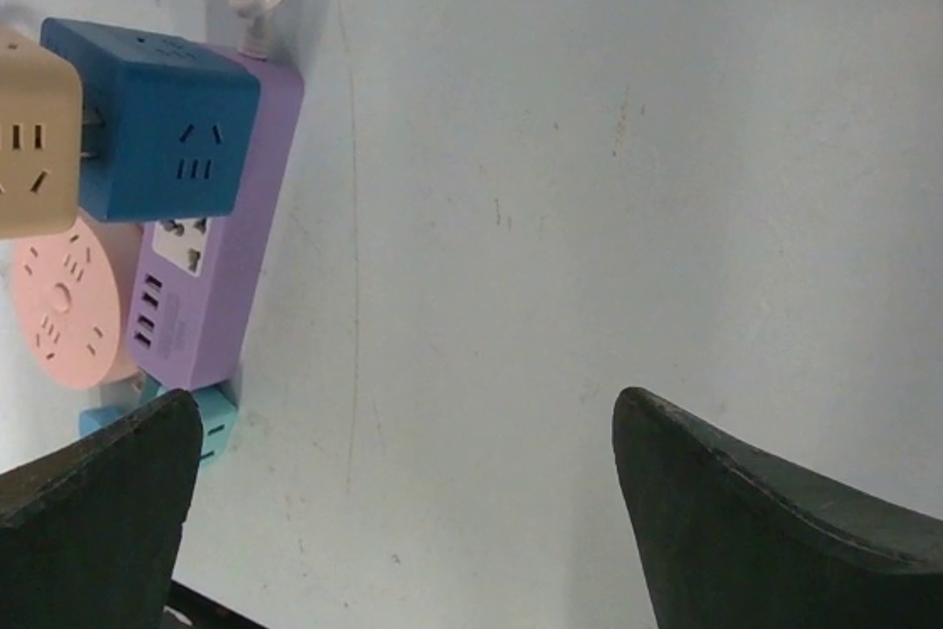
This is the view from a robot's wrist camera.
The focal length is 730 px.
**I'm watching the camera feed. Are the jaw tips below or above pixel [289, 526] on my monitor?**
Above

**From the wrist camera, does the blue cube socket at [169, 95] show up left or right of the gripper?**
Left

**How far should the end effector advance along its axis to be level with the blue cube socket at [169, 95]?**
Roughly 0.141m

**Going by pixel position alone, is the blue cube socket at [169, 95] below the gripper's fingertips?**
No

